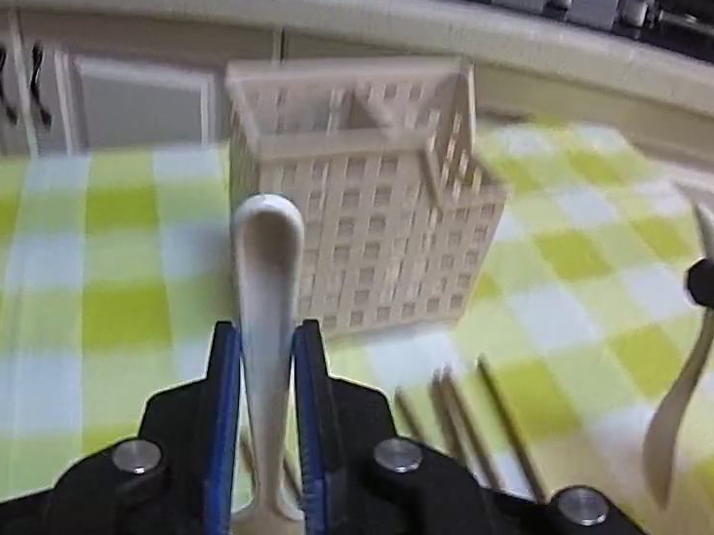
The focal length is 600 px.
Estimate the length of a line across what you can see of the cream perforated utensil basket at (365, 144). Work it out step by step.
Actual size ≈ 15.9 cm
Opposite edges: (364, 60), (373, 329)
Size in the image = √((373 − 364)² + (329 − 60)²) = 269 px
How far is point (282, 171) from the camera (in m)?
0.273
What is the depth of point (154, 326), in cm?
36.3
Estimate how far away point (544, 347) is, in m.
0.359
